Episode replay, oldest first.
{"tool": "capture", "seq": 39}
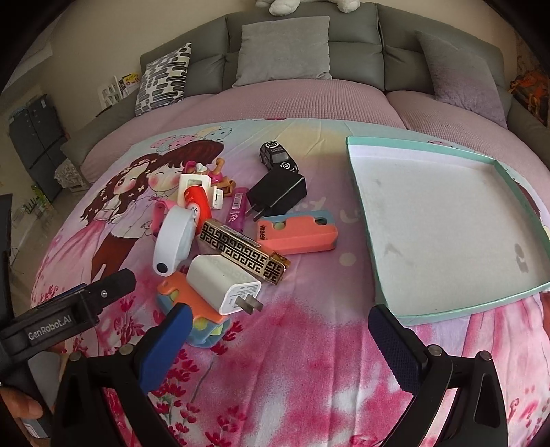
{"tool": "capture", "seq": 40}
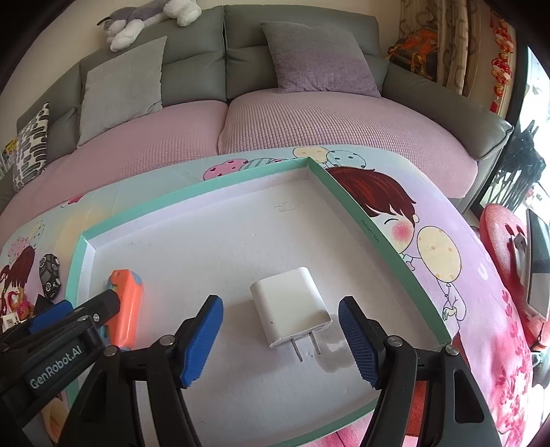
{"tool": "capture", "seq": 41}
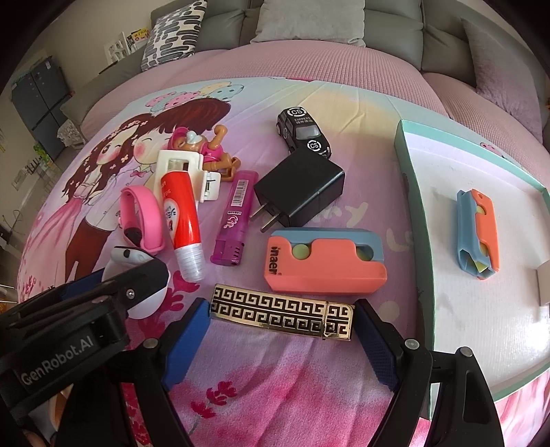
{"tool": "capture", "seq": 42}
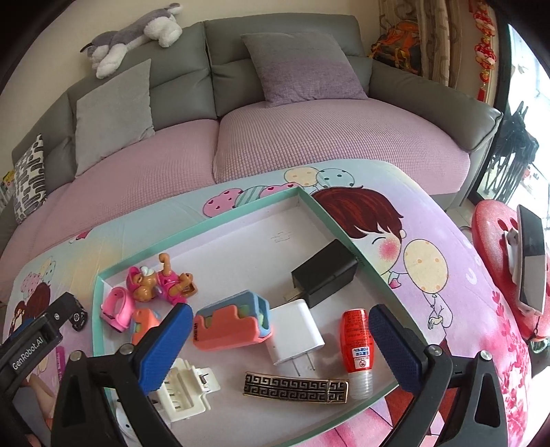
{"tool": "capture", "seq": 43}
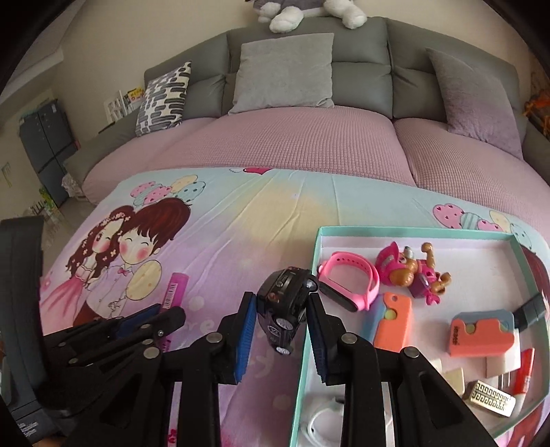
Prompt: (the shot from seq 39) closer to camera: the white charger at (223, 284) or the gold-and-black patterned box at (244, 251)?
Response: The white charger sits closer.

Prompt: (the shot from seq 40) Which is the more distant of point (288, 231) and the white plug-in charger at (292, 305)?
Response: It's point (288, 231).

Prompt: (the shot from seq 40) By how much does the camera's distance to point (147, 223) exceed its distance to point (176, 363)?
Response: by 13.8 centimetres

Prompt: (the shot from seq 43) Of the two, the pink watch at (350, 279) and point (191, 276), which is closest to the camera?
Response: The pink watch at (350, 279) is closer to the camera.

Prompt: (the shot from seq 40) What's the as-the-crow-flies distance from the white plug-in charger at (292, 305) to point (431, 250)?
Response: 15.3 centimetres or so.

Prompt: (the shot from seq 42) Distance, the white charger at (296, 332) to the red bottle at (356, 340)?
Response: Roughly 4.9 centimetres in a straight line.

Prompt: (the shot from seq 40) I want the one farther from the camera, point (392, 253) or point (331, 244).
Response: Point (331, 244), I'd say.

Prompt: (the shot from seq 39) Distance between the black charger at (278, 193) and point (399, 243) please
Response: Somewhere around 12.5 centimetres.

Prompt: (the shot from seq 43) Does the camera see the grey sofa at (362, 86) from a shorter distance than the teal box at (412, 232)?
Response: nope

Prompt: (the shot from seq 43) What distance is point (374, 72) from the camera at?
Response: That's 57.2 centimetres.

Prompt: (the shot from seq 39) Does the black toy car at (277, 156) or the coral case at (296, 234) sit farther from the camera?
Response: The black toy car.

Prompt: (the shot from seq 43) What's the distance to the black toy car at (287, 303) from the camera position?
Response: 10.4 centimetres, roughly.

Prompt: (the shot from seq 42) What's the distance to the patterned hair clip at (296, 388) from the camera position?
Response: Around 13.0 centimetres.

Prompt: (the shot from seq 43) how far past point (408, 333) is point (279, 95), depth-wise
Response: Point (279, 95) sits 48.2 centimetres further back.

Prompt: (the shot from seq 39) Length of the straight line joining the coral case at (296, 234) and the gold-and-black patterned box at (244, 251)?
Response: I get 4.5 centimetres.

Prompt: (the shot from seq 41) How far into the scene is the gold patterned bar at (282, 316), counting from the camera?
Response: Maybe 10.5 centimetres.

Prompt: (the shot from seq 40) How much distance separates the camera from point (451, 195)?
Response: Around 49.8 centimetres.

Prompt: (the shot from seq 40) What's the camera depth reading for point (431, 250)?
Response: It's 17.0 centimetres away.

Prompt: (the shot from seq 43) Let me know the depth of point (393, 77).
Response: 57.0 centimetres from the camera.

